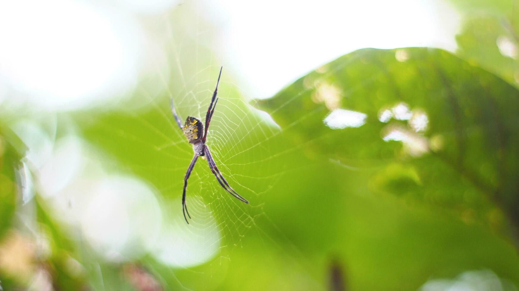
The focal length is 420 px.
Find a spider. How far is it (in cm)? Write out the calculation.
Location: (202, 147)
Edge pixels: (188, 224), (220, 68)
Size in pixels = sqrt((220 - 188)^2 + (224 - 68)^2) = 159 px
True size: about 4.8 cm
Depth = focal length * true size / size in pixels = 420 * 4.8 / 159 = 12.7 cm
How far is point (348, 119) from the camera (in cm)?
6.5
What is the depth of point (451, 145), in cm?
6.2
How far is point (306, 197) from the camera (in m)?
0.106
